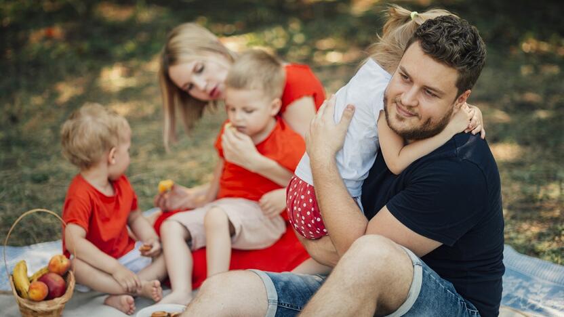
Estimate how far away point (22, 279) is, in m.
3.184
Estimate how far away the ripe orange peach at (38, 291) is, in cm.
309.0
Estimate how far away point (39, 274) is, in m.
3.307
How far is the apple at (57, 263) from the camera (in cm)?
326.0
